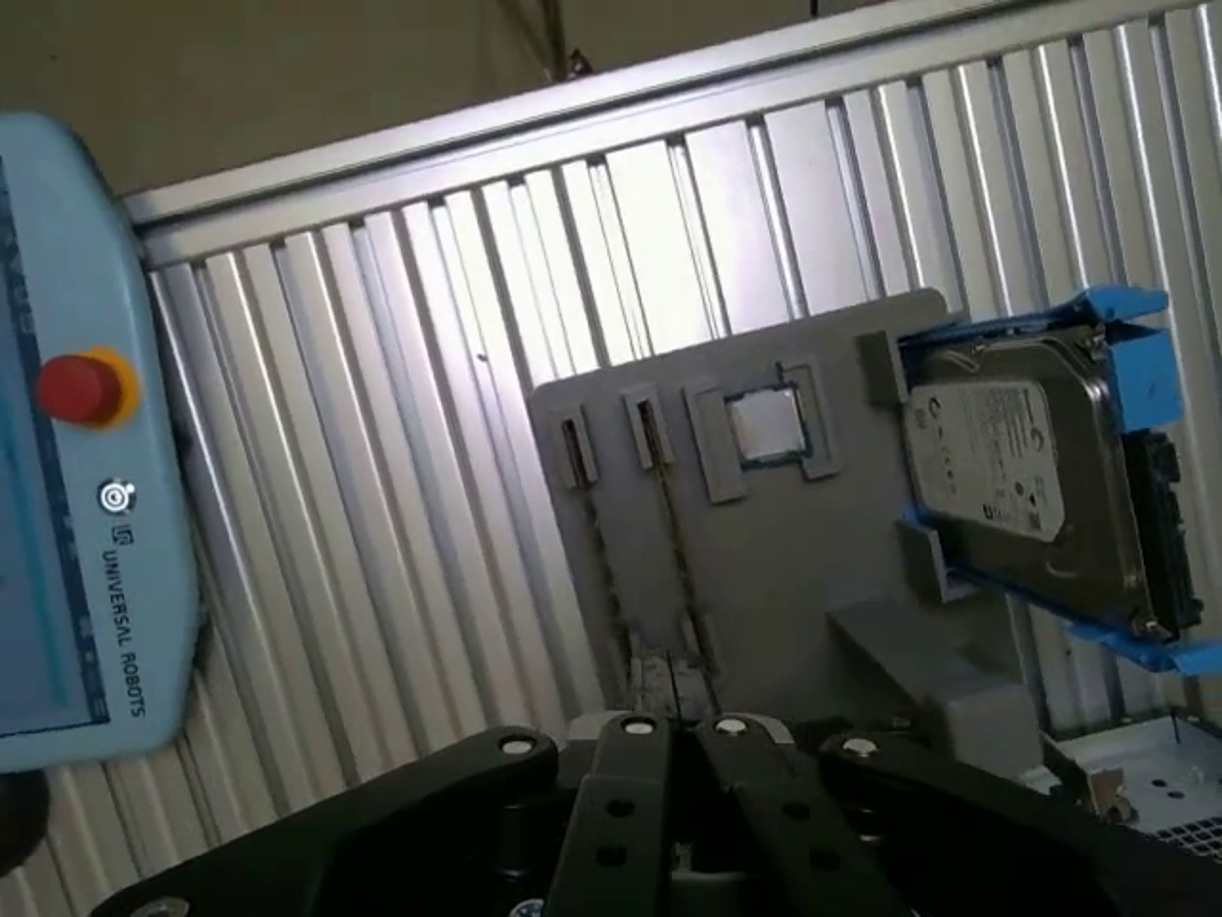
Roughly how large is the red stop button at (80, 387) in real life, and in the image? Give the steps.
Actual size ≈ 2.9 cm
Endpoints: (80, 356), (80, 425)
Size in pixels = 425 − 356 = 69 px
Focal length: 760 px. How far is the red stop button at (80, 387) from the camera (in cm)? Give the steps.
Distance = focal length × actual size ÷ size in pixels = 760 × 2.9 ÷ 69 = 31.9 cm
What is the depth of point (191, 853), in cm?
39.3
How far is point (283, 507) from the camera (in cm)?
37.4
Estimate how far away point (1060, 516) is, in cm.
25.4
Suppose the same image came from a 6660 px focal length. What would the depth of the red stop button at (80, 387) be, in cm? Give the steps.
Distance = focal length × actual size ÷ size in pixels = 6660 × 2.9 ÷ 69 = 279.9 cm
